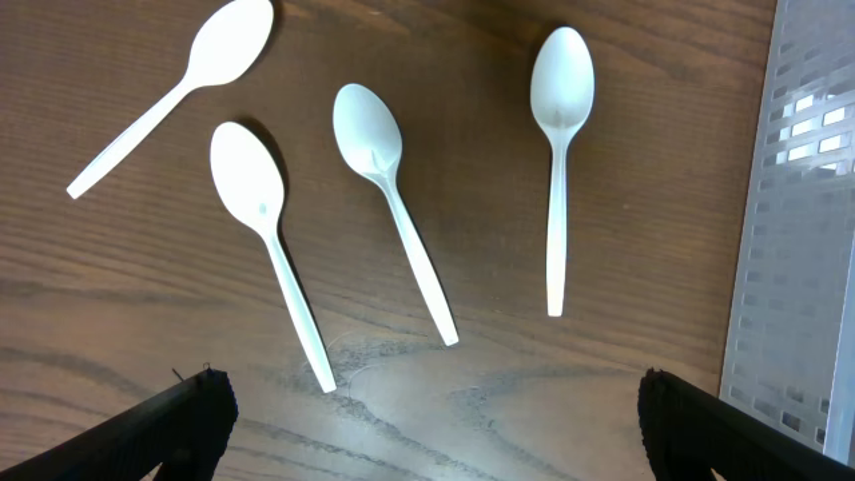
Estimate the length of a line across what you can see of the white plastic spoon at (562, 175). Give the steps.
Real span ≈ 16.7 cm
Edge pixels: (562, 28), (562, 311)
Span in the image = 311 - 28 = 283 px
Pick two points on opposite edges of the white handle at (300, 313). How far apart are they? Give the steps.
Real span ≈ 9.9 cm
Edge pixels: (270, 238), (331, 391)
Span in the image = √((331 - 270)² + (391 - 238)²) = 165 px
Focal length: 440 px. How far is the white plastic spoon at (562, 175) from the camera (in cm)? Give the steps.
Distance from the camera = focal length · real span / span in the image = 440 · 16.7 / 283 = 26.0 cm
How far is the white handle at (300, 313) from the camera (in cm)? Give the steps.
Distance from the camera = focal length · real span / span in the image = 440 · 9.9 / 165 = 26.4 cm
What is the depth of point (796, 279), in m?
0.22
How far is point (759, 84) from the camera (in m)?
0.27
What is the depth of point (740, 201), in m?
0.27
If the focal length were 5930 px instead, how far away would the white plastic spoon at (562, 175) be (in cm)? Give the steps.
Distance from the camera = focal length · real span / span in the image = 5930 · 16.7 / 283 = 349.9 cm
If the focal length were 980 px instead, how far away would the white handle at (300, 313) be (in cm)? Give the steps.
Distance from the camera = focal length · real span / span in the image = 980 · 9.9 / 165 = 58.8 cm
